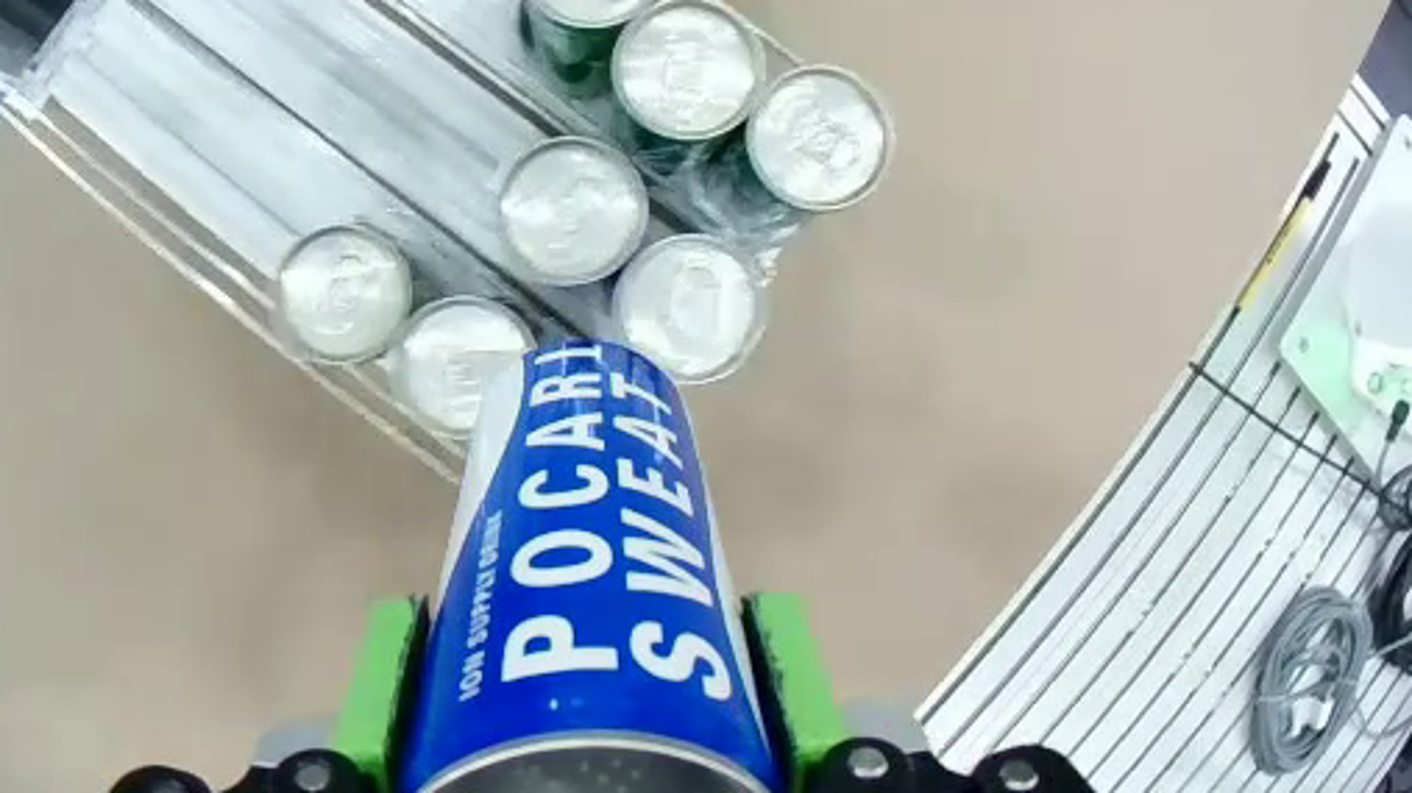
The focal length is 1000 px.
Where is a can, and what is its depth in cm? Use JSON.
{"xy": [591, 777], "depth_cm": 10.0}
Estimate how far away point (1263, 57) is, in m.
0.48
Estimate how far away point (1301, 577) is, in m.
0.63
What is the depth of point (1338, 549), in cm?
62.6
